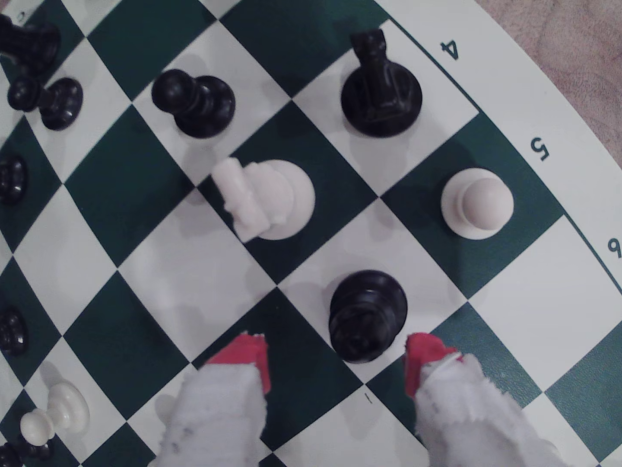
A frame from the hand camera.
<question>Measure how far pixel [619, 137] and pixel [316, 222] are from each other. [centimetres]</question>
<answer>9.2 cm</answer>
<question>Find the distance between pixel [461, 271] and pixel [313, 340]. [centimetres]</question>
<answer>4.5 cm</answer>
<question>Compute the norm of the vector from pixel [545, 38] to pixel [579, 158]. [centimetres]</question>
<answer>3.7 cm</answer>
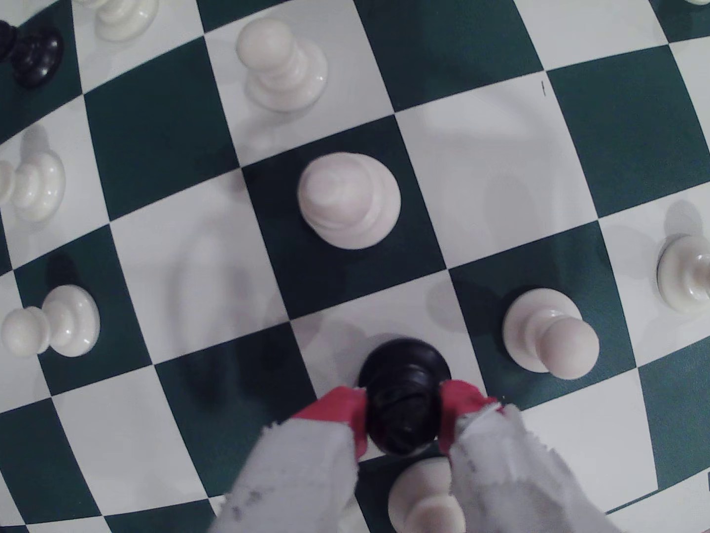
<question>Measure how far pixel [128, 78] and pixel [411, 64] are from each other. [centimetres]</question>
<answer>7.2 cm</answer>
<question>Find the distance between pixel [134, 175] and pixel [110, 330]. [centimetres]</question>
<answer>3.9 cm</answer>
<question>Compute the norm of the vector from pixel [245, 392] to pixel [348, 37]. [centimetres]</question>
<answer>8.7 cm</answer>
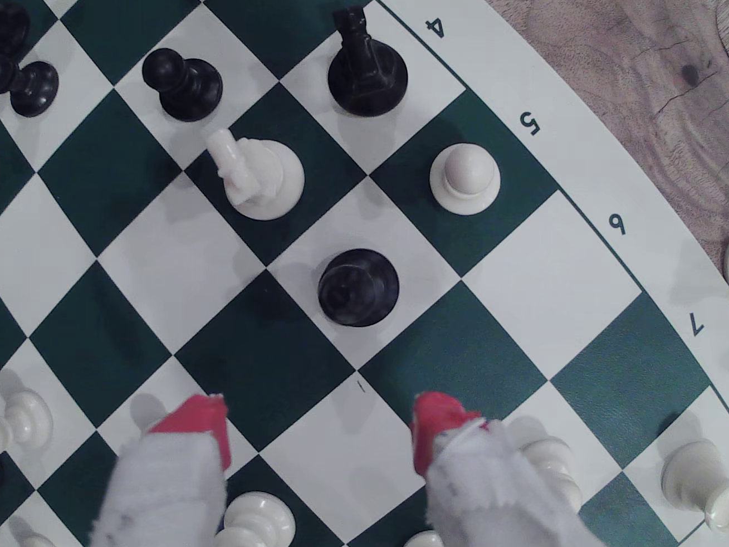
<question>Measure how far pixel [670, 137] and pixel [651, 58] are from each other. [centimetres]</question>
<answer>2.5 cm</answer>
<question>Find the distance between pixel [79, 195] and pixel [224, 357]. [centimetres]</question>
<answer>6.7 cm</answer>
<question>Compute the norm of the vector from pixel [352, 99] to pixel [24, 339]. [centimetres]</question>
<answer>12.6 cm</answer>
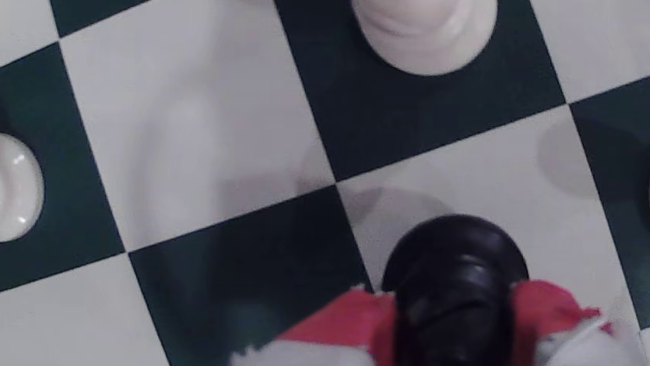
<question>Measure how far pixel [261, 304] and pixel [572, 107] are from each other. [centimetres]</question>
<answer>5.7 cm</answer>
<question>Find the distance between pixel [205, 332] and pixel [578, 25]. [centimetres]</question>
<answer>7.6 cm</answer>
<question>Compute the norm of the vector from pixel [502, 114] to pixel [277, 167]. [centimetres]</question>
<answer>3.5 cm</answer>
